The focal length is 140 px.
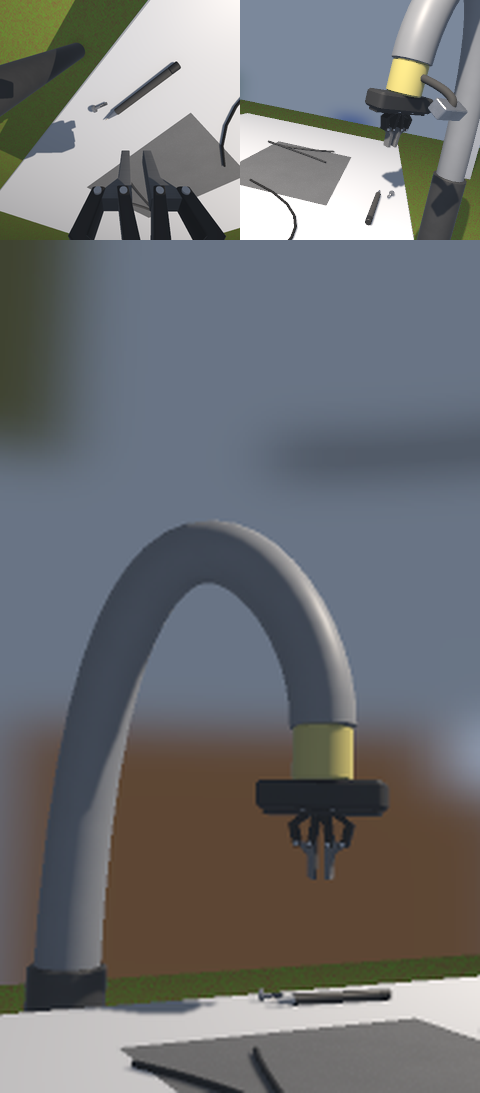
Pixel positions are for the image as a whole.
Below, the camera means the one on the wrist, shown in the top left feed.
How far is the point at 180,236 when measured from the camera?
0.521m

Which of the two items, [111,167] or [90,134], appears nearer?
[90,134]

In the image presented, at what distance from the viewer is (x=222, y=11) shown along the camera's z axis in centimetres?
16.4

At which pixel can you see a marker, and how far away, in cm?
(146, 89), 20.5 cm

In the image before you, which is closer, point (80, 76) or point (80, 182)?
point (80, 182)

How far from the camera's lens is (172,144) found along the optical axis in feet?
0.908

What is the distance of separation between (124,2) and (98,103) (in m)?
0.771

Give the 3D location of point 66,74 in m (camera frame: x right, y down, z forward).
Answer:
(-0.355, -0.300, 0.945)

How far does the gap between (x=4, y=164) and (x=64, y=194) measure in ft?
4.918

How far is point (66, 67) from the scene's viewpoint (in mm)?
608

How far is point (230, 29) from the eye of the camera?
0.566 feet

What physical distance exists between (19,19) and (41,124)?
2.314 ft

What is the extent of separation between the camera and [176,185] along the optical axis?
35.0cm

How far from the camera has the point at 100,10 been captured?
0.756 meters

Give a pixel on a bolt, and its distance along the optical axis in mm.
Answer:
[98,107], 226 mm

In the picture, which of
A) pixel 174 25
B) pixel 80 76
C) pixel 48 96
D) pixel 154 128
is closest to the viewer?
pixel 174 25

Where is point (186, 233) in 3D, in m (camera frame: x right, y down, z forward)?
(0.240, 0.407, 0.505)

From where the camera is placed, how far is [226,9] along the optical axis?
16.2 cm

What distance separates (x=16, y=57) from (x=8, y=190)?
2.789ft
